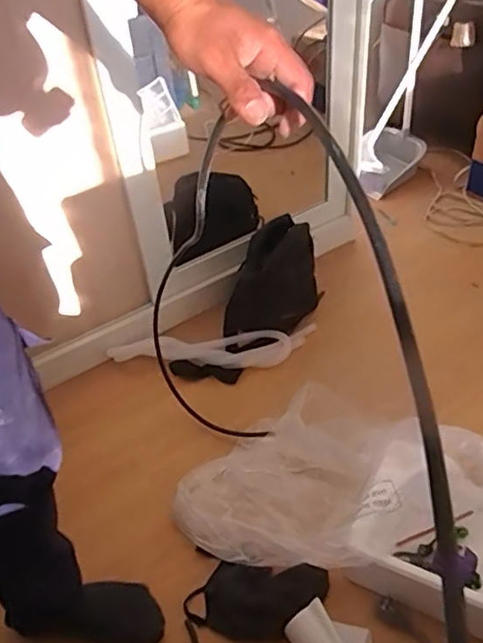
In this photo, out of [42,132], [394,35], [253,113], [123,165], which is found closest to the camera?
[253,113]

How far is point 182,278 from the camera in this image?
4.598 ft

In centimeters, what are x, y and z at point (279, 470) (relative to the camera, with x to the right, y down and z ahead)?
(7.4, 28.8, 115.0)

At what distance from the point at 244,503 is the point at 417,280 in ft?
2.66

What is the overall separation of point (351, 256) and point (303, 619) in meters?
1.03

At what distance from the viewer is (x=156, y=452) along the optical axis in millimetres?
1208

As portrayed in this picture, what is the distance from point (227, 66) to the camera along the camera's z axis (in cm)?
45.1

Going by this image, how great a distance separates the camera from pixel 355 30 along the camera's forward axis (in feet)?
4.09

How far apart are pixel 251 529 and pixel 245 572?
76 mm

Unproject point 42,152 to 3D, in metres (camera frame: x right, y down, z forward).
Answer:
(-0.364, -0.310, 1.096)

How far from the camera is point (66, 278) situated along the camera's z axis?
1.27m

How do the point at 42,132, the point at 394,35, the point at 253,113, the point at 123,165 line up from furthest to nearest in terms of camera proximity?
the point at 394,35, the point at 123,165, the point at 42,132, the point at 253,113

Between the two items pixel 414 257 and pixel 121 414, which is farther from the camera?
pixel 414 257

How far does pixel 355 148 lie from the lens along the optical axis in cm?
154.7

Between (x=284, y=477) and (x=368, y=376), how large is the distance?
41.5 cm

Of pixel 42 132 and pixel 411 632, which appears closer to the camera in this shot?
pixel 411 632

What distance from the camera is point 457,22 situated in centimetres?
165.1

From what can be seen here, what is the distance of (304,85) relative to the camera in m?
0.47

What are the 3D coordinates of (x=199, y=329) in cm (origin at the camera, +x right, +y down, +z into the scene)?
(-9.9, 1.9, 140.0)

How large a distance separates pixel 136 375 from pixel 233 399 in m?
0.23

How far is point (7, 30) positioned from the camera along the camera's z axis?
3.151ft

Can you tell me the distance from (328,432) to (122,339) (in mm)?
531

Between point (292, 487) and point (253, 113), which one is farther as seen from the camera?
point (292, 487)
